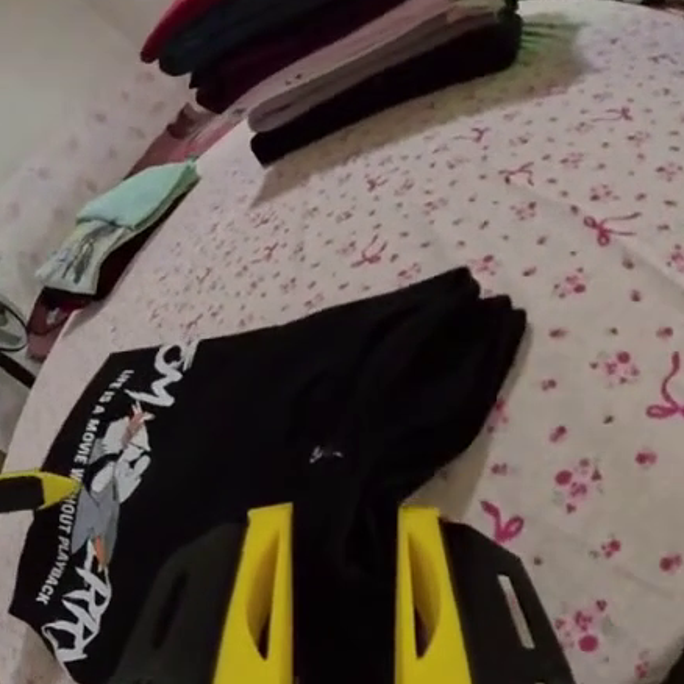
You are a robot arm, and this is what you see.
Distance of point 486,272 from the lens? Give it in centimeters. It's about 23.0 centimeters away.
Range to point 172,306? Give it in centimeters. The camera is 48.5 centimeters from point 172,306.
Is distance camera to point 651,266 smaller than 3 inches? Nope.
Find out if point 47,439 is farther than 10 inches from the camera Yep.
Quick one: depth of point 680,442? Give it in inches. 4.8 inches or so.
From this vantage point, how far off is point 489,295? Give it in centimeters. Its depth is about 21.8 centimeters.
